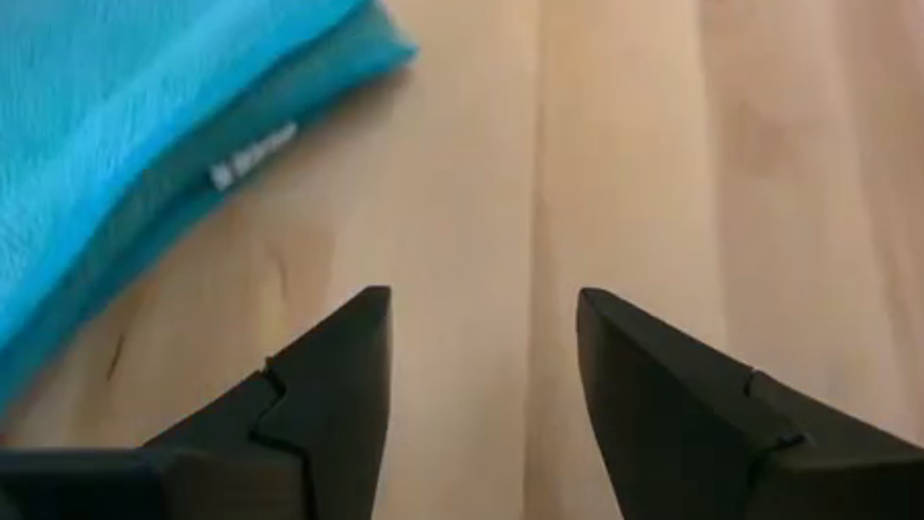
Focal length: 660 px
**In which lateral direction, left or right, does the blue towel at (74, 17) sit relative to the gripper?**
left

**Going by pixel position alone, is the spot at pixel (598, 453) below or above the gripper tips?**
below

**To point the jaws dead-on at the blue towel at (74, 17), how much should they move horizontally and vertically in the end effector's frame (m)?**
left 0.078 m; up 0.045 m

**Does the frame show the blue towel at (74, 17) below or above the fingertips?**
above

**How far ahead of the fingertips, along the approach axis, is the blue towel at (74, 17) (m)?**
0.035 m

